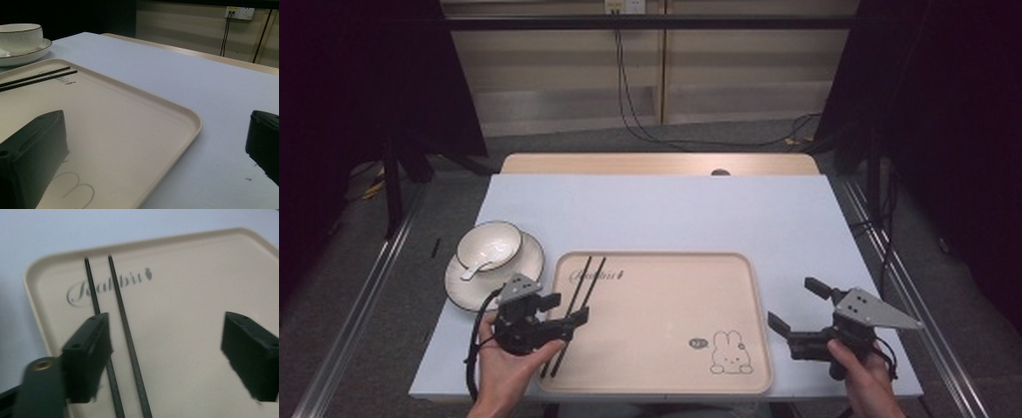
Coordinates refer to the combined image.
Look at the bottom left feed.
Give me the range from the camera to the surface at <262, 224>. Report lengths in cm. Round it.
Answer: 39 cm
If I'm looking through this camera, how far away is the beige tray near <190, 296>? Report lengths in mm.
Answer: 216 mm
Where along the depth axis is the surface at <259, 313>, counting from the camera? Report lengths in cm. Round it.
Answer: 22 cm
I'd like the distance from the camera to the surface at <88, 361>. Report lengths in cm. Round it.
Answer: 7 cm
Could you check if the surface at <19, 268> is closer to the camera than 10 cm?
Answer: no
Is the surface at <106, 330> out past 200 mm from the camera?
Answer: no
